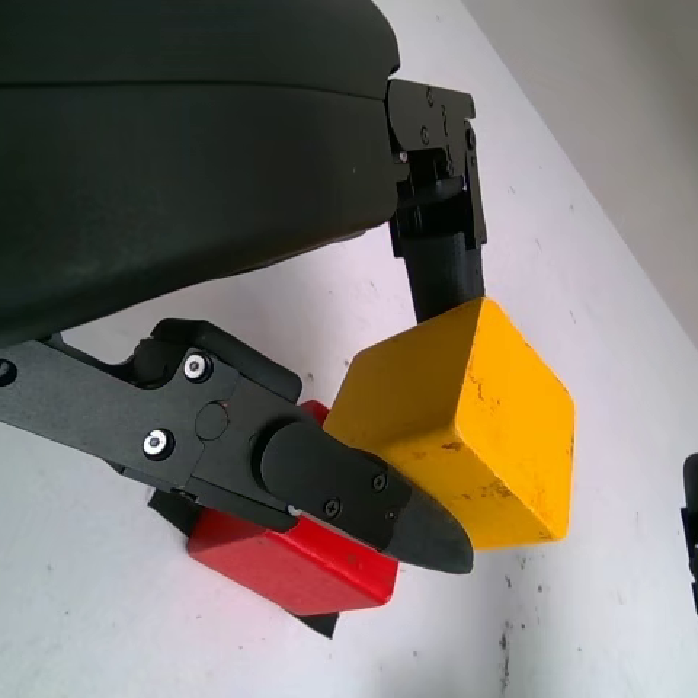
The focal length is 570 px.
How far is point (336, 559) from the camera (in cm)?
15.3
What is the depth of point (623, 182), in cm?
51.7
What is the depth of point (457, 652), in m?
0.25
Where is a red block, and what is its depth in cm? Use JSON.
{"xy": [310, 570], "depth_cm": 15.5}
